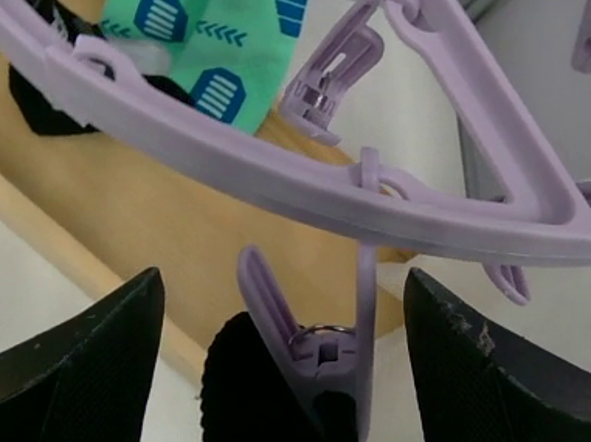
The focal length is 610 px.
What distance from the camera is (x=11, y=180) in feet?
1.623

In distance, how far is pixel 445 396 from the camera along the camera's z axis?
11.3cm

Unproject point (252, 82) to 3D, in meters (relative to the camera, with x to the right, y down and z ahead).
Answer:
(-0.038, -0.122, 0.532)

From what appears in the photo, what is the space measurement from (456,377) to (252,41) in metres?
0.450

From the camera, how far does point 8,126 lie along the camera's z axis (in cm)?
50.6

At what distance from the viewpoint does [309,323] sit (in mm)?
551

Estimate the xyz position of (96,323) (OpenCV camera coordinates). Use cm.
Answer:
(-3.5, 1.8, 10.6)

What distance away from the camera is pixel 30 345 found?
0.098m

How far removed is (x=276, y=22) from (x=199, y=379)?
29.5 cm

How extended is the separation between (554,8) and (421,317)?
60.6 centimetres

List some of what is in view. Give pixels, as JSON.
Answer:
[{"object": "clip peg", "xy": [335, 352]}]

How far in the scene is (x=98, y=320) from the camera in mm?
108

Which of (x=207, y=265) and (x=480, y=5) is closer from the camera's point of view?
(x=207, y=265)

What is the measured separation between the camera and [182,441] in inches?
19.24

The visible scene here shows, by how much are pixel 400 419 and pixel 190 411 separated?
19.5 cm

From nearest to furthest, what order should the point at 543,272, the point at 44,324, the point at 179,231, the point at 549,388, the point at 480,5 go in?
the point at 549,388, the point at 543,272, the point at 44,324, the point at 179,231, the point at 480,5

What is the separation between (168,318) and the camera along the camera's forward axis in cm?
46.4

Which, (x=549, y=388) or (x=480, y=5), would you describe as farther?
(x=480, y=5)
